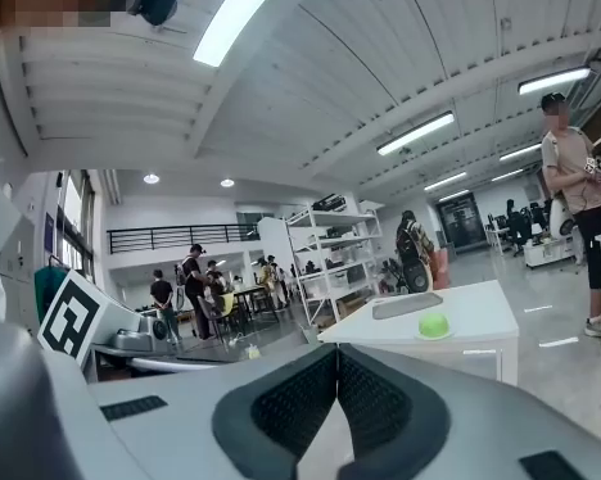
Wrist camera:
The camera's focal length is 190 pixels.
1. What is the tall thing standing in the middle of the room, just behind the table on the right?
A white shelving unit
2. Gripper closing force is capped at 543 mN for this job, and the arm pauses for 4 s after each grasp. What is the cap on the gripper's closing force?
The gripper's closing force is capped at 543 mN.
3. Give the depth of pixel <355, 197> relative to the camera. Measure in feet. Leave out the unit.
15.1
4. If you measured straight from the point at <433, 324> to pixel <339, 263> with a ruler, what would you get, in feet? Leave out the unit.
7.6
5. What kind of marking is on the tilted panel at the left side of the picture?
A black-and-white square marker pattern
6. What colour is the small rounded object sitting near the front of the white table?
Green
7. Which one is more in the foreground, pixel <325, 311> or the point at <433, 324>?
point at <433, 324>
